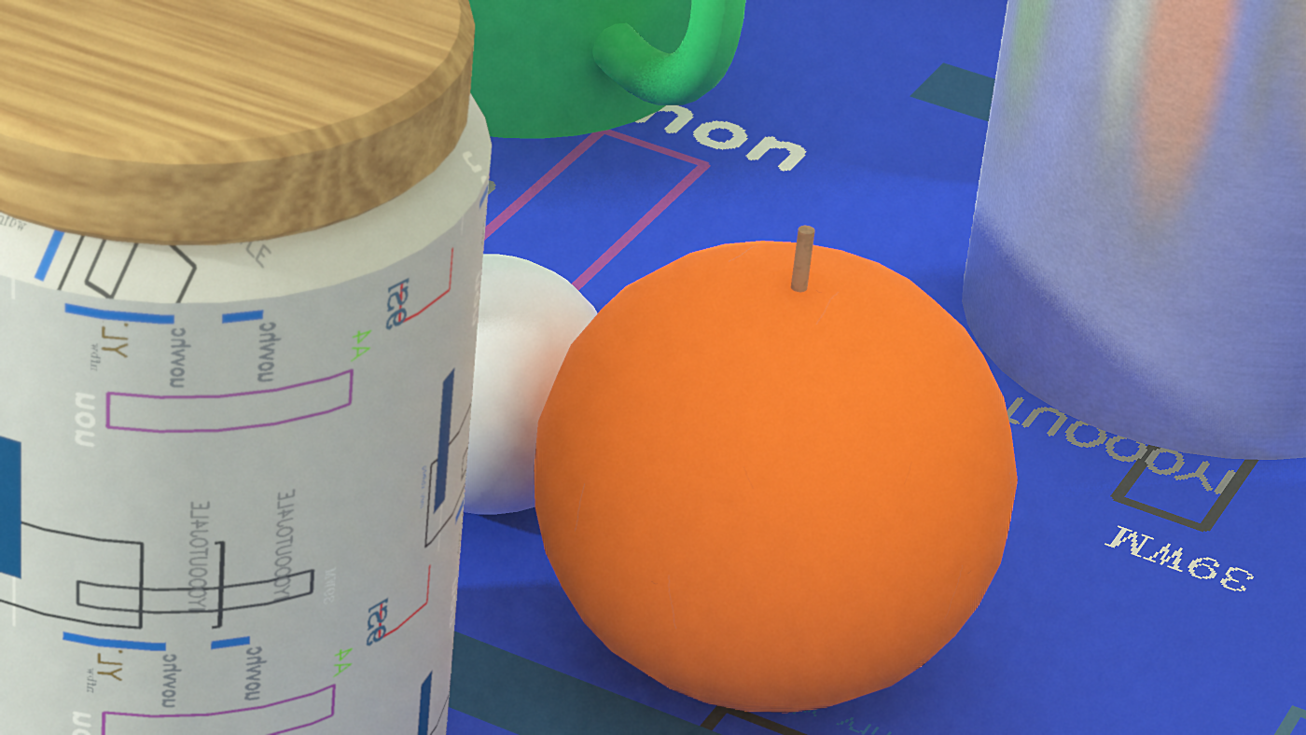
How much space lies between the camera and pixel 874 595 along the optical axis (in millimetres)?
557

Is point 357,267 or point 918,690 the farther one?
point 918,690

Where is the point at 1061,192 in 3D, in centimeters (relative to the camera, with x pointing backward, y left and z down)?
(-65.5, -7.0, -3.0)

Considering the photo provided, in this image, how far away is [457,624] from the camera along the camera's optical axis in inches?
23.82

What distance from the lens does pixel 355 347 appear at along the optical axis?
0.486 m

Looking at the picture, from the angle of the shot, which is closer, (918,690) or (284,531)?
(284,531)

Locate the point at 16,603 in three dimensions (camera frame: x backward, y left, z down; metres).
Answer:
(-0.500, 0.084, 0.031)

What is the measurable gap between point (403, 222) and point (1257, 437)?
226 millimetres

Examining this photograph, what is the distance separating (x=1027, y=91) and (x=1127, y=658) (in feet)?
0.345

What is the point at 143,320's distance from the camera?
0.472 m

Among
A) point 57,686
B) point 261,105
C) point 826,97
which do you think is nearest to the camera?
point 261,105

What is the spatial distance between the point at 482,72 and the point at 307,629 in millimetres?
240

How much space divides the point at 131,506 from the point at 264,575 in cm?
2.1

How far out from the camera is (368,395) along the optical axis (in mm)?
492

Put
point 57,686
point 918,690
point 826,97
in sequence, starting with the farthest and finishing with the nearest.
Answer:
point 826,97
point 918,690
point 57,686

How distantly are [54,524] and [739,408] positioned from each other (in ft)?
0.362

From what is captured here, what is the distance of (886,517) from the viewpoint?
554mm

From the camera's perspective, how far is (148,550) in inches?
19.35

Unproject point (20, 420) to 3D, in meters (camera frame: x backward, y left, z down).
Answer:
(-0.484, 0.081, 0.007)

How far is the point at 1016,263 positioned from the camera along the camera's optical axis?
671 mm

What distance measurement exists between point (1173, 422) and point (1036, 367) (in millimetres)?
27

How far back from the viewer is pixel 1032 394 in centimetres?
67.6
